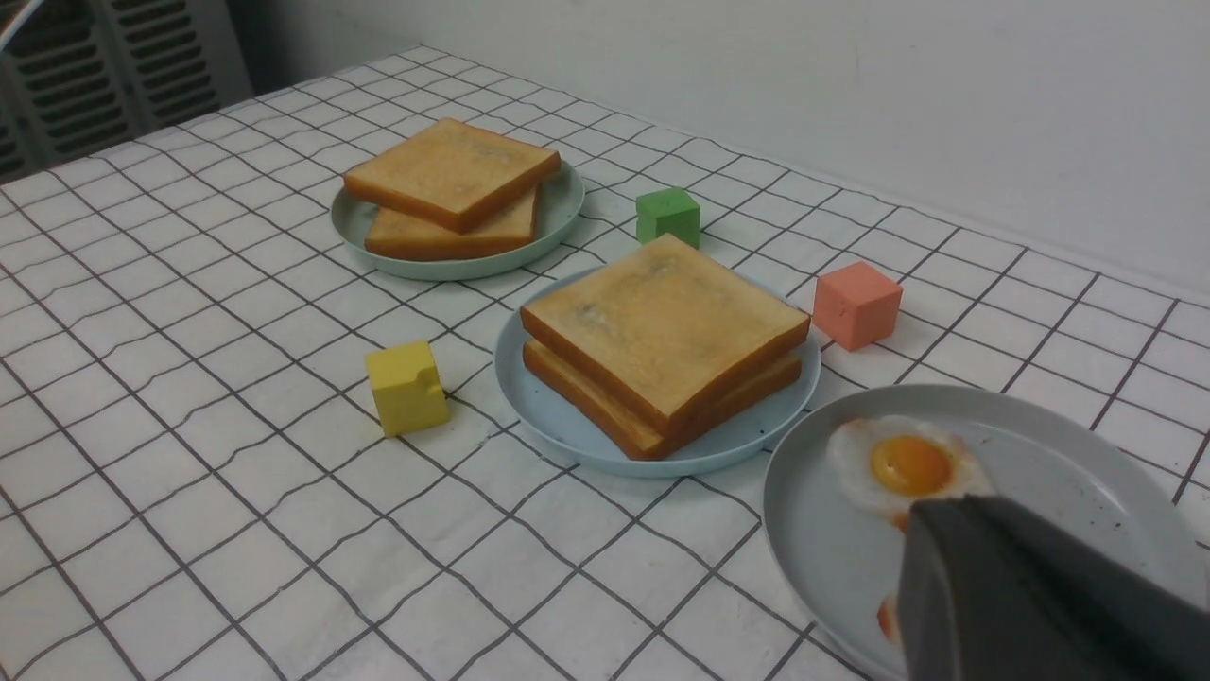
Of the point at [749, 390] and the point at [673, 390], the point at [673, 390] is higher.
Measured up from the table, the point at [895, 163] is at 2.7 cm.
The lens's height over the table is 32.6 cm.
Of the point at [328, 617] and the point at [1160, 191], the point at [328, 617] is lower.
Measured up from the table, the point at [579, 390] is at 1.6 cm.
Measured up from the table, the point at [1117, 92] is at 11.3 cm.
